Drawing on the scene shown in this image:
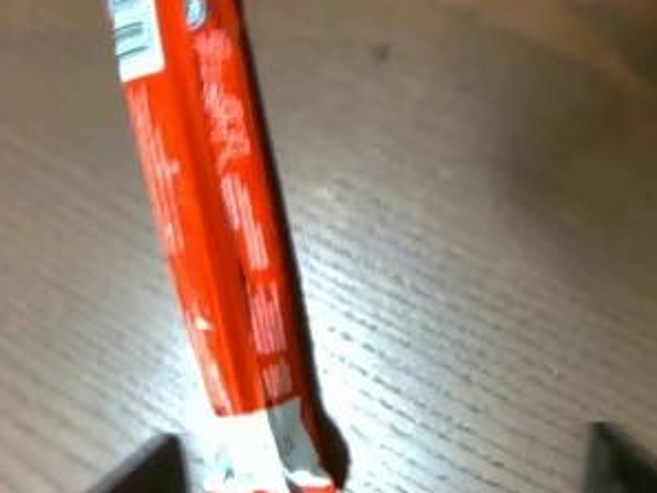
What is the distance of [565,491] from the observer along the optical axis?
17.0cm

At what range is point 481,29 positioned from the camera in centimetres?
15.7

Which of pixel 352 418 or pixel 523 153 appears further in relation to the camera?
pixel 352 418

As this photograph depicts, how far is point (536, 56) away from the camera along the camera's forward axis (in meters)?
0.154

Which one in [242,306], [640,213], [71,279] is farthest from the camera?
[71,279]

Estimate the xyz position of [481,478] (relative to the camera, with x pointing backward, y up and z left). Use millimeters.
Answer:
(-176, -57, -38)

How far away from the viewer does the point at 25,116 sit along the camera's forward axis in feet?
0.636

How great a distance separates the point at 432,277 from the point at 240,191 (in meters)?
0.050

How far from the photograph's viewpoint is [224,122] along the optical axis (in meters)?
0.172

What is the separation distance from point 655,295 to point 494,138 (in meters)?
0.050

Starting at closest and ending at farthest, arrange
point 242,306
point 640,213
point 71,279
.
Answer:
point 640,213 → point 242,306 → point 71,279

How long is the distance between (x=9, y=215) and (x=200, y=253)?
0.062 meters

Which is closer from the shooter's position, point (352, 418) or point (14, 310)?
point (352, 418)

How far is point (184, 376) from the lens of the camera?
19.4cm

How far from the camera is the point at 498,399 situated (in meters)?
0.171

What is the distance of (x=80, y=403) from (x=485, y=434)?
112 mm

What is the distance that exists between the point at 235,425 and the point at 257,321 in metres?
0.028

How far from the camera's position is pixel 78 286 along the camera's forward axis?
0.199 metres

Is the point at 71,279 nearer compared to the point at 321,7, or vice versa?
the point at 321,7

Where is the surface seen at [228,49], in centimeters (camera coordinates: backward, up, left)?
(-16.9, 4.6, 2.3)

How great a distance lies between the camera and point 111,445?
0.205 meters

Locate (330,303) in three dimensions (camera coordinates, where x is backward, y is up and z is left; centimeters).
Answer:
(-17.8, -1.4, -0.1)
